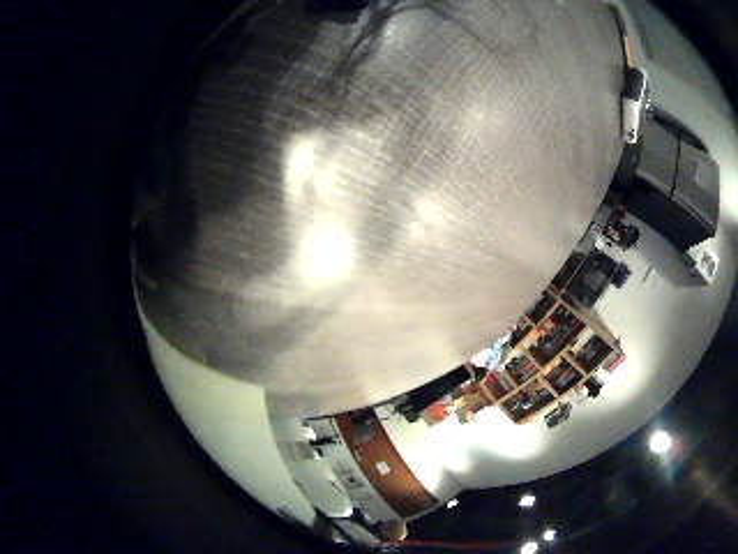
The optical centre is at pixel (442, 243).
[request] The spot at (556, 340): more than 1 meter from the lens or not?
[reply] Yes
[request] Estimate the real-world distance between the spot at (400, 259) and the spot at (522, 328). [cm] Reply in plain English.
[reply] As the crow flies, the spot at (400, 259) to the spot at (522, 328) is 209.2 centimeters.
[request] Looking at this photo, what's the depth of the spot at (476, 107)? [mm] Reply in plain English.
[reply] The estimated depth of the spot at (476, 107) from the camera is 63 millimeters.
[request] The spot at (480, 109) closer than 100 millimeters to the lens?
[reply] Yes
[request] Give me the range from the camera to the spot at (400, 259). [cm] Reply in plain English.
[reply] The spot at (400, 259) lies at roughly 8.8 centimeters from the camera.
